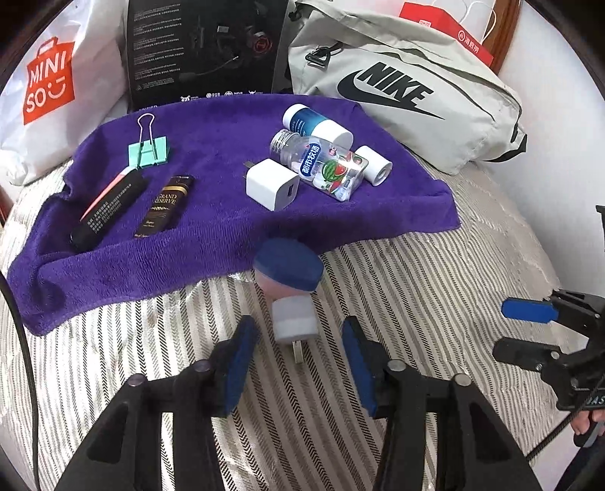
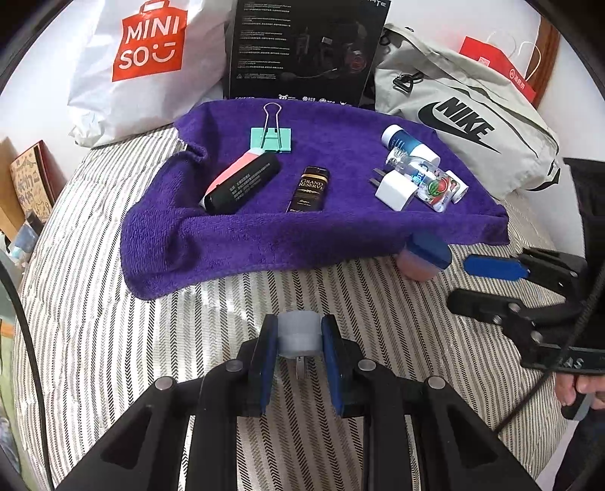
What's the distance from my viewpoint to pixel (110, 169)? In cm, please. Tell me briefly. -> It's roughly 18.9 cm from the lens.
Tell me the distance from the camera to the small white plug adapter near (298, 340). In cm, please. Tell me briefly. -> The depth is 10.6 cm.
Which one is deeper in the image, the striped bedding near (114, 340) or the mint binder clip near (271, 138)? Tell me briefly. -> The mint binder clip.
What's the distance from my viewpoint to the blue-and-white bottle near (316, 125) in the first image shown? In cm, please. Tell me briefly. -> It's about 19.9 cm away.
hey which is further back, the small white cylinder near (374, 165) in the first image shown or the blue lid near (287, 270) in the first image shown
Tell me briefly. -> The small white cylinder.
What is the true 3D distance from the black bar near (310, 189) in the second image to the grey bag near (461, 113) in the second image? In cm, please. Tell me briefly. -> About 29.9 cm.
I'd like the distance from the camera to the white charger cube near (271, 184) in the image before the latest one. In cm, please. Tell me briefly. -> About 14.7 cm.
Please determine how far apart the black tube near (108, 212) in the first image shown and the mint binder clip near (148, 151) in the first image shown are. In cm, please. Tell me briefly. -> About 7.8 cm apart.
